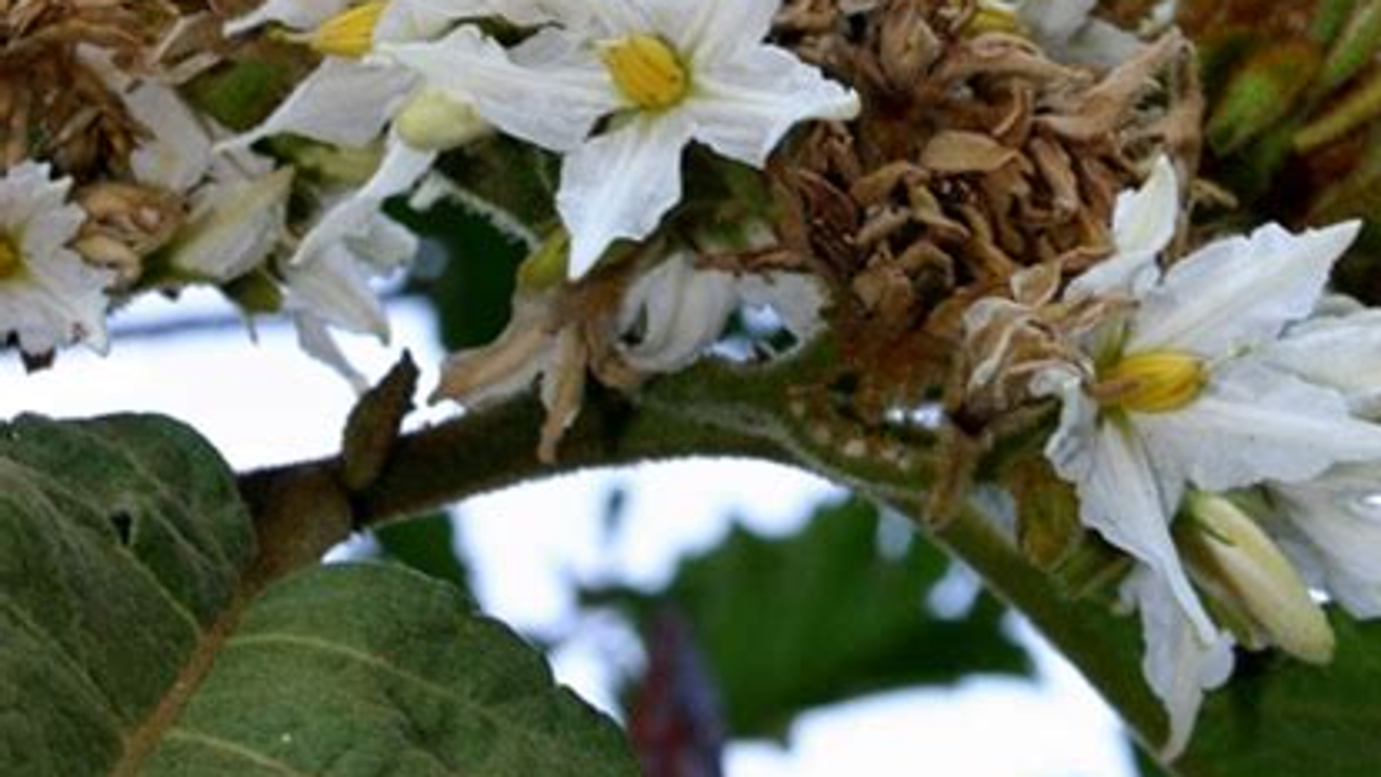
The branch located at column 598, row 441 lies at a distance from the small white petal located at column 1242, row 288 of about 7cm.
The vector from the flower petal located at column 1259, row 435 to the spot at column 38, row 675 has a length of 10cm.
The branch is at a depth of 50cm.
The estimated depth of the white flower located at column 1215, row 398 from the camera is 46cm.
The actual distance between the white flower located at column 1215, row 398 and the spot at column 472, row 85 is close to 7cm.
